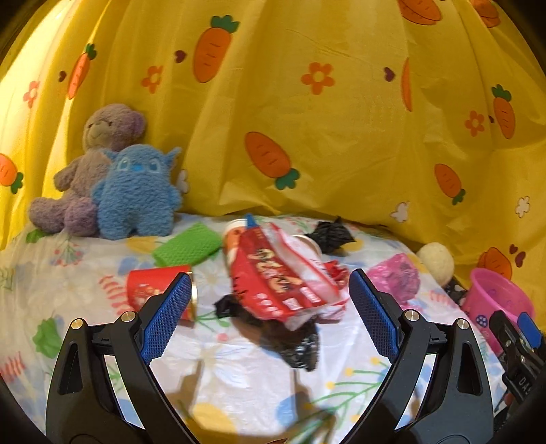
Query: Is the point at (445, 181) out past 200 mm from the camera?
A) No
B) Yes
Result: B
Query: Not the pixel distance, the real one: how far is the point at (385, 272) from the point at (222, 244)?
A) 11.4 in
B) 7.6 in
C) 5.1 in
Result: A
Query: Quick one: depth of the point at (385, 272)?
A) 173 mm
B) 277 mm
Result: B
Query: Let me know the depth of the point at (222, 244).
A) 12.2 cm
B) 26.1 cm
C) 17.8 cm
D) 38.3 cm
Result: D
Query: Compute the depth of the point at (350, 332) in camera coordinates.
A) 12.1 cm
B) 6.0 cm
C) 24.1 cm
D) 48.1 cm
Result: C
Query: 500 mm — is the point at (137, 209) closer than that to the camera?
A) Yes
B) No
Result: A
